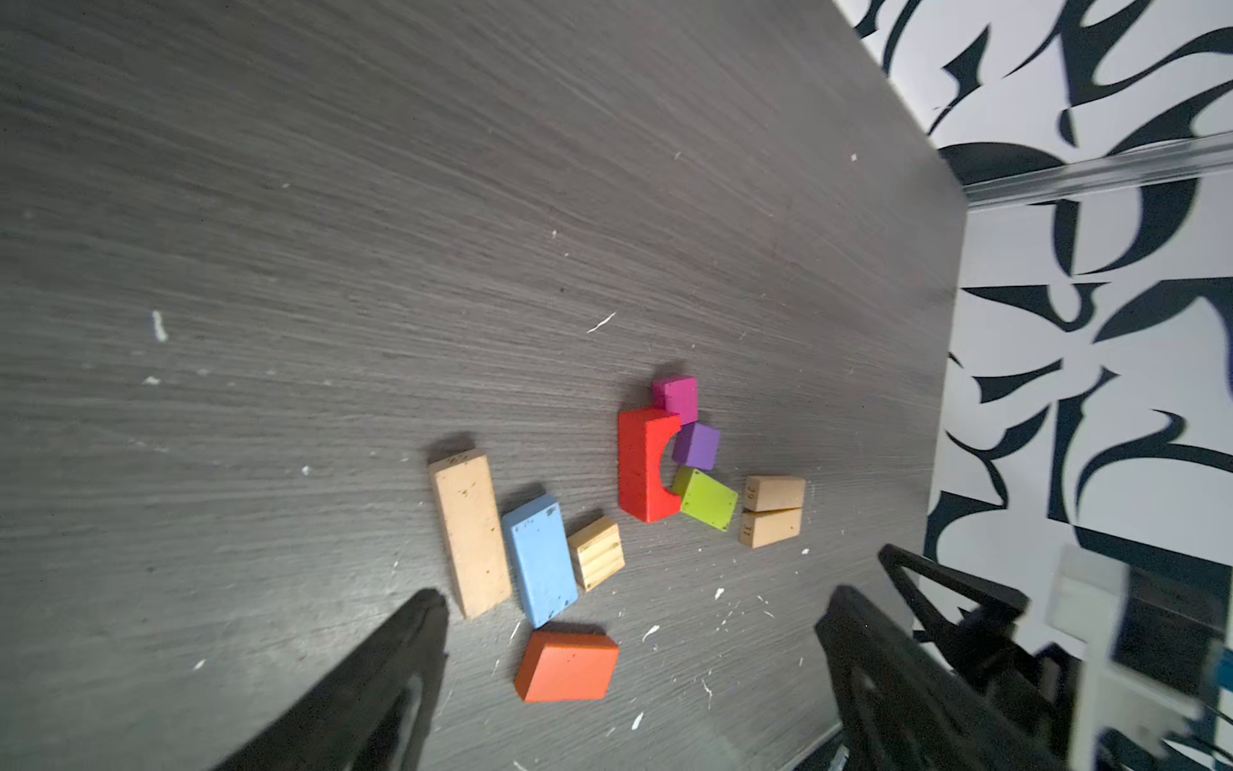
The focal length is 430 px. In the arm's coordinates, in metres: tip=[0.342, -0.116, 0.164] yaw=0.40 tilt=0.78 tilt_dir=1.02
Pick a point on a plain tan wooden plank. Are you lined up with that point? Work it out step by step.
Plain tan wooden plank: pixel (460, 475)
Spot straight below the gripper: (441, 474)
Offset right in the image ≈ 0.008 m
Offset up in the image ≈ -0.001 m
Image right, in the arm's axes = (cos(yaw), sin(yaw)) = (cos(0.40), sin(0.40)) = (0.921, 0.389)
Image up, in the arm's axes = (-sin(yaw), cos(yaw)) = (-0.389, 0.921)
Move = offset right × image right + offset up × image up = 0.008 × (0.921, 0.389) + (-0.001) × (-0.389, 0.921) = (0.008, 0.002) m
New position = tip + move = (0.342, -0.116) + (0.008, 0.002) = (0.350, -0.114) m
Distance to move = √(0.008² + 0.002²) = 0.008 m
Lined up (within 0.02 m)? 0.008 < 0.02, so yes
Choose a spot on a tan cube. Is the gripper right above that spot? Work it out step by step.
Tan cube: pixel (772, 493)
Spot straight below the gripper: (441, 474)
Offset right in the image ≈ 0.273 m
Offset up in the image ≈ -0.065 m
Image right, in the arm's axes = (cos(yaw), sin(yaw)) = (cos(0.40), sin(0.40)) = (0.921, 0.389)
Image up, in the arm's axes = (-sin(yaw), cos(yaw)) = (-0.389, 0.921)
Move = offset right × image right + offset up × image up = 0.273 × (0.921, 0.389) + (-0.065) × (-0.389, 0.921) = (0.277, 0.046) m
New position = tip + move = (0.342, -0.116) + (0.277, 0.046) = (0.619, -0.070) m
Distance to move = √(0.277² + 0.046²) = 0.281 m
Lined up (within 0.02 m)? 0.281 ≥ 0.02, so no
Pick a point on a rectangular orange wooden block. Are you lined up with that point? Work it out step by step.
Rectangular orange wooden block: pixel (567, 667)
Spot straight below the gripper: (441, 474)
Offset right in the image ≈ 0.068 m
Offset up in the image ≈ -0.121 m
Image right, in the arm's axes = (cos(yaw), sin(yaw)) = (cos(0.40), sin(0.40)) = (0.921, 0.389)
Image up, in the arm's axes = (-sin(yaw), cos(yaw)) = (-0.389, 0.921)
Move = offset right × image right + offset up × image up = 0.068 × (0.921, 0.389) + (-0.121) × (-0.389, 0.921) = (0.110, -0.085) m
New position = tip + move = (0.342, -0.116) + (0.110, -0.085) = (0.452, -0.201) m
Distance to move = √(0.110² + (-0.085)²) = 0.139 m
Lined up (within 0.02 m)? 0.139 ≥ 0.02, so no
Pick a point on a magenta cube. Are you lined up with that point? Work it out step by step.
Magenta cube: pixel (674, 392)
Spot straight below the gripper: (441, 474)
Offset right in the image ≈ 0.149 m
Offset up in the image ≈ 0.026 m
Image right, in the arm's axes = (cos(yaw), sin(yaw)) = (cos(0.40), sin(0.40)) = (0.921, 0.389)
Image up, in the arm's axes = (-sin(yaw), cos(yaw)) = (-0.389, 0.921)
Move = offset right × image right + offset up × image up = 0.149 × (0.921, 0.389) + 0.026 × (-0.389, 0.921) = (0.127, 0.082) m
New position = tip + move = (0.342, -0.116) + (0.127, 0.082) = (0.469, -0.034) m
Distance to move = √(0.127² + 0.082²) = 0.151 m
Lined up (within 0.02 m)? 0.151 ≥ 0.02, so no
